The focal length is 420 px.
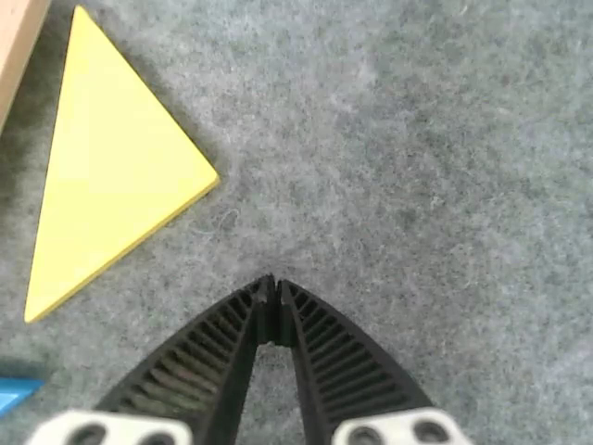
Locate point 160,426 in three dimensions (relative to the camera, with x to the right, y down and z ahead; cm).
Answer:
(-2.2, 3.5, 7.0)

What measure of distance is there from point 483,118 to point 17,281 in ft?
0.517

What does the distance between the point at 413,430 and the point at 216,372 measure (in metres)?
0.041

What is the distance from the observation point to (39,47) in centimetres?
13.3

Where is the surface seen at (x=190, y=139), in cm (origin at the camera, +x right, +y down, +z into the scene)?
(-3.3, -2.5, 13.5)

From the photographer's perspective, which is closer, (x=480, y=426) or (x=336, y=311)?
(x=336, y=311)

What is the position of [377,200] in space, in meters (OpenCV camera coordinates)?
(0.028, -0.005, 0.139)

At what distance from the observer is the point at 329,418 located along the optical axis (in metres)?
0.077

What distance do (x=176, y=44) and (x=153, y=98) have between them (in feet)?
0.071

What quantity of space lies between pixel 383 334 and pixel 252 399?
0.046m

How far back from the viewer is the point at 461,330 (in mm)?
138

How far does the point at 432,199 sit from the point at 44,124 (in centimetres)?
12.5

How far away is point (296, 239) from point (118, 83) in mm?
72

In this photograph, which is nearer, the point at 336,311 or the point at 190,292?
the point at 336,311

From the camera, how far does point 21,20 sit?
4.71 inches

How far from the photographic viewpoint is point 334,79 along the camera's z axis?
140mm

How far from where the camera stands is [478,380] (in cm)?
13.8

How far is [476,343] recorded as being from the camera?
13.8cm

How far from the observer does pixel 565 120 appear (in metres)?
0.147

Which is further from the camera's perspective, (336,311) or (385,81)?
(385,81)

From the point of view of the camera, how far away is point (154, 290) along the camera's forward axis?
0.129 m
